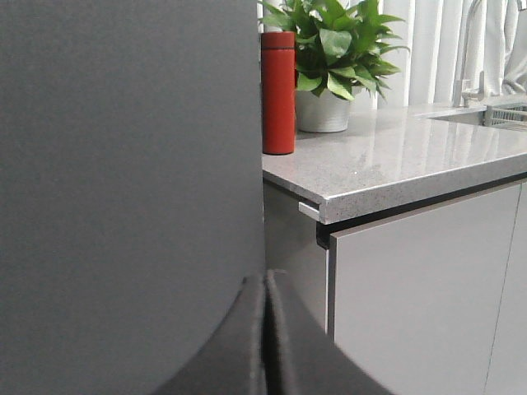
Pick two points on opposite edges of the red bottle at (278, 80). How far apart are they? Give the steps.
Physical size: about 25.7 cm
Edges: (278, 31), (278, 155)
Size in the image = 155 - 31 = 124 px
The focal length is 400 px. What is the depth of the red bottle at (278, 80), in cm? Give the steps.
Distance from the camera = focal length * physical size / size in the image = 400 * 25.7 / 124 = 82.9 cm
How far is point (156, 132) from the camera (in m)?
0.441
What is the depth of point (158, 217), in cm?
46.1
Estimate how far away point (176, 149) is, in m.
0.462
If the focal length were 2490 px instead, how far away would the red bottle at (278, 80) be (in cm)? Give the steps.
Distance from the camera = focal length * physical size / size in the image = 2490 * 25.7 / 124 = 516.1 cm
